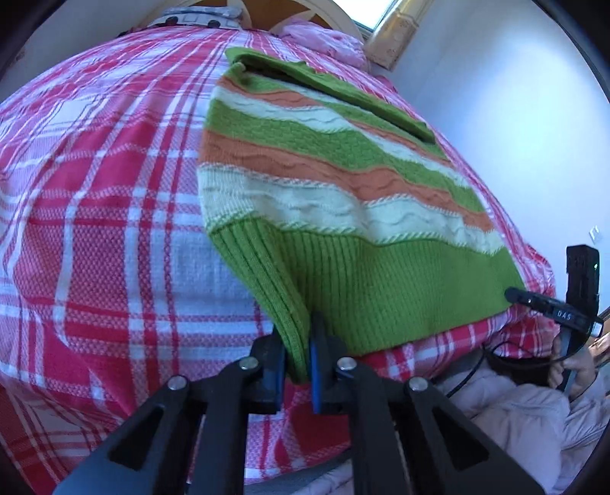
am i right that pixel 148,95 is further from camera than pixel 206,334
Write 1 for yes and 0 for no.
1
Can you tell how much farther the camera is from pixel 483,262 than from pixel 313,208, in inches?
2.9 inches.
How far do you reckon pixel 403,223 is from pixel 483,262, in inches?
5.6 inches.
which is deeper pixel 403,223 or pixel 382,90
Pixel 382,90.
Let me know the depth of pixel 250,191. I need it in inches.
4.3 inches.
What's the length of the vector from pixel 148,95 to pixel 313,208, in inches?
7.3 inches.
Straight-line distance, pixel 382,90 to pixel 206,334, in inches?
38.4 inches.
